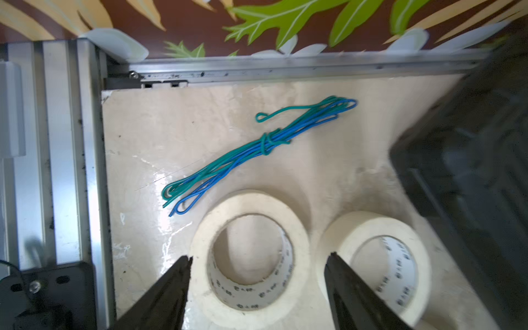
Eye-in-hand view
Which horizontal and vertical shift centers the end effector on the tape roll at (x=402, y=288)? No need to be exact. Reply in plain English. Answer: Lining the jaws up with the tape roll at (x=402, y=288) requires a translation of 6 inches to the right and 5 inches down.
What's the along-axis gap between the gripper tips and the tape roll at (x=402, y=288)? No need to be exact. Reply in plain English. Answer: In the gripper's forward direction, the gap from the tips to the tape roll at (x=402, y=288) measures 2 inches.
